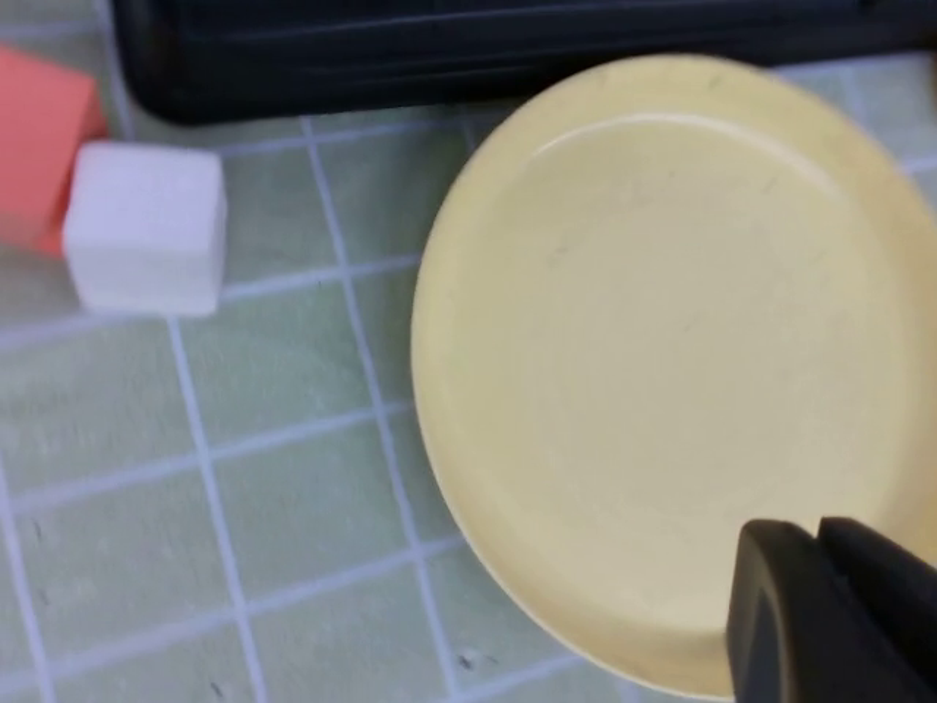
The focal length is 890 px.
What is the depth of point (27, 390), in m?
0.222
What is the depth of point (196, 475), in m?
0.229
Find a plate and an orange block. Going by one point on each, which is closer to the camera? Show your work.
Plate: at (659, 337), depth ≈ 27.1 cm
Orange block: at (37, 148), depth ≈ 20.0 cm
Depths: 20.0 < 27.1
Closer: orange block
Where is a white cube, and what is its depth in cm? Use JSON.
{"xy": [148, 227], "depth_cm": 20.4}
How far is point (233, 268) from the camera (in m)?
0.241
